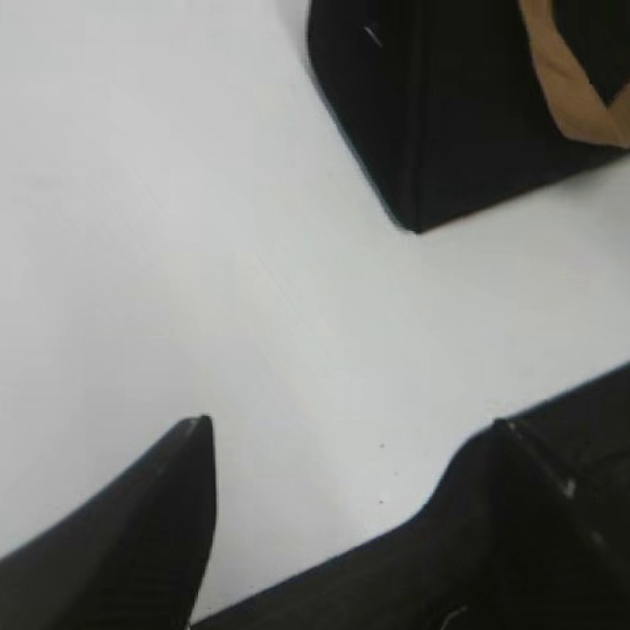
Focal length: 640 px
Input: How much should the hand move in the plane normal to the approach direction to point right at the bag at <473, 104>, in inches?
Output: right 2.4 in, up 1.8 in
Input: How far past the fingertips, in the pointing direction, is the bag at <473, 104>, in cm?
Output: approximately 21.8 cm
